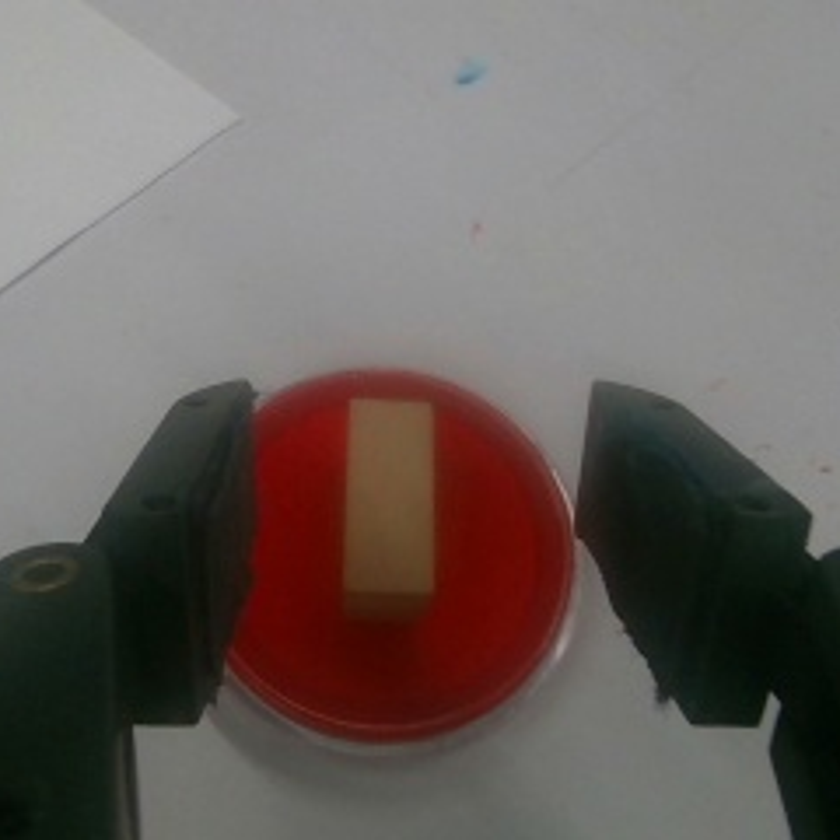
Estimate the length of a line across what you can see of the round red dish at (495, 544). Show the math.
True size: about 7.3 cm
Edges: (386, 742), (430, 380)
Size in pixels = sqrt((430 - 386)^2 + (742 - 380)^2) = 365 px
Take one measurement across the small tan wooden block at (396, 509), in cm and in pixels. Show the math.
True size: about 1.5 cm
Edges: (344, 509), (435, 509)
Size in pixels = 435 - 344 = 91 px
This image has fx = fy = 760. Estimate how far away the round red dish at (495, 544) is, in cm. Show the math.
Depth = focal length * true size / size in pixels = 760 * 7.3 / 365 = 15.2 cm
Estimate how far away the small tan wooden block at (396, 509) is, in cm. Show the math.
Depth = focal length * true size / size in pixels = 760 * 1.5 / 91 = 12.5 cm
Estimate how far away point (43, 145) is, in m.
0.21
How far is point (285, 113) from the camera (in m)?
0.22
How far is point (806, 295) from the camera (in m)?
0.20
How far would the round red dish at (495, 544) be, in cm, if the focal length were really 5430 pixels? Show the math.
Depth = focal length * true size / size in pixels = 5430 * 7.3 / 365 = 108.6 cm
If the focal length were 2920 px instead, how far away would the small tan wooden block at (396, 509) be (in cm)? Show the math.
Depth = focal length * true size / size in pixels = 2920 * 1.5 / 91 = 48.1 cm
